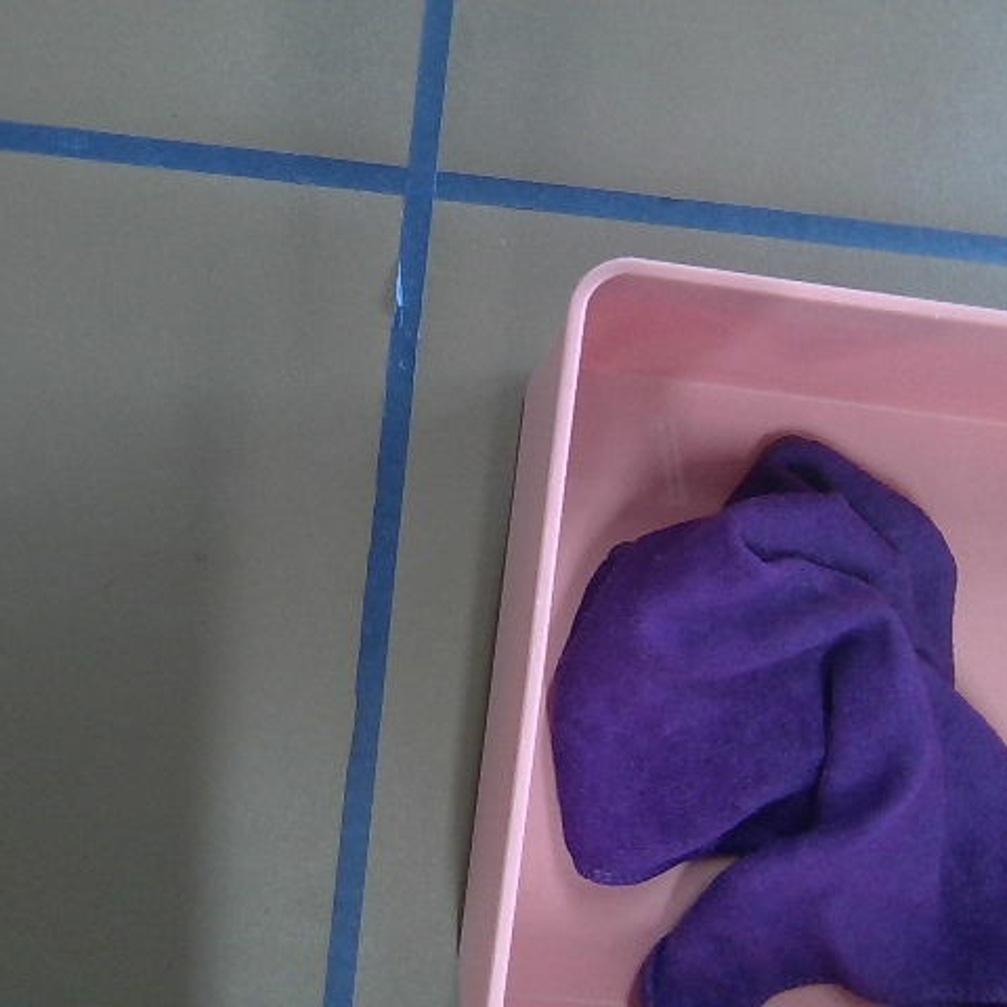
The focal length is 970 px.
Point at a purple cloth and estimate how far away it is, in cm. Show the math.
Location: (777, 695)
Edge pixels: (568, 851), (967, 703)
Size in the image = √((967 - 568)² + (851 - 703)²) = 426 px
Physical size ≈ 14.5 cm
Depth = focal length × physical size / size in the image = 970 × 14.5 / 426 = 33.0 cm
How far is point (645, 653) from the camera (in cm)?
30.7
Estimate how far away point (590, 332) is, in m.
0.295
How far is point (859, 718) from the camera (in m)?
0.308
